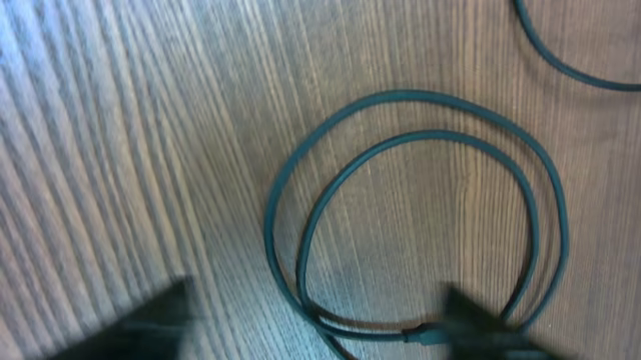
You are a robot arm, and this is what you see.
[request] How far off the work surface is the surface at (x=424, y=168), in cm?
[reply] 0.0cm
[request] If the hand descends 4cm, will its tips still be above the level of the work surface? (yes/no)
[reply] yes
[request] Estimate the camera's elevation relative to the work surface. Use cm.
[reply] 13.1cm
